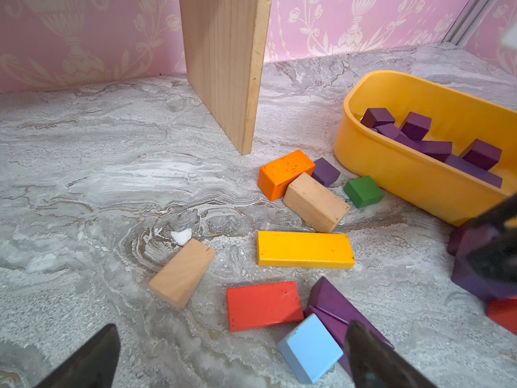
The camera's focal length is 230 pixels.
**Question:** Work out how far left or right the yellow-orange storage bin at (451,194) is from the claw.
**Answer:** 21.9 centimeters right

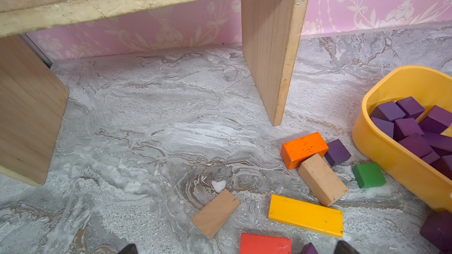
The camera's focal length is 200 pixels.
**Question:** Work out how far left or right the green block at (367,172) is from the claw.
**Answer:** 18.2 centimeters right

